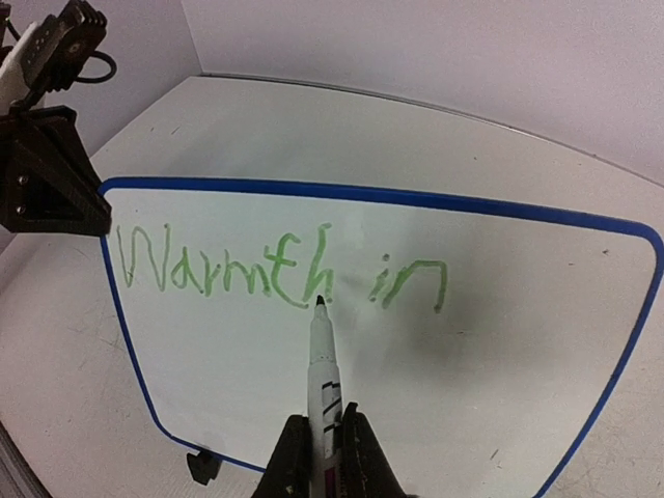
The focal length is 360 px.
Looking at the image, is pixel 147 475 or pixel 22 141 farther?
pixel 147 475

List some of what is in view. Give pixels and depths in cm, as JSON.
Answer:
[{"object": "white marker", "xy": [323, 363], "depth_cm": 10.6}]

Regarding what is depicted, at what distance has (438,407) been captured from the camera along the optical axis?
0.560 feet

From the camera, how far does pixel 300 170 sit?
1.517ft

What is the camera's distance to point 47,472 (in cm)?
24.4

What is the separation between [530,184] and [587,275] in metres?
0.332

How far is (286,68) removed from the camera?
2.178 ft

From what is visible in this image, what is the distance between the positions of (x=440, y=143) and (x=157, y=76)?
0.630 metres

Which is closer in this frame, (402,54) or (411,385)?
(411,385)

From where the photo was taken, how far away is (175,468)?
0.829ft

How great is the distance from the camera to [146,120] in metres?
0.623

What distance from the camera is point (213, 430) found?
0.227 metres

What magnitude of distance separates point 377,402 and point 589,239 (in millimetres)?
132

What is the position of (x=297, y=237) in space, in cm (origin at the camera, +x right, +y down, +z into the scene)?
(-1.2, -0.6, 15.4)

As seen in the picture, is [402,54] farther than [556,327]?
Yes

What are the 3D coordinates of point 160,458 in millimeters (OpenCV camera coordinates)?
(-145, 183, 258)

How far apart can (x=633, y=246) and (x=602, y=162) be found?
0.436 m

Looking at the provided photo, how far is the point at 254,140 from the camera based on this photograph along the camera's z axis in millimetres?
522
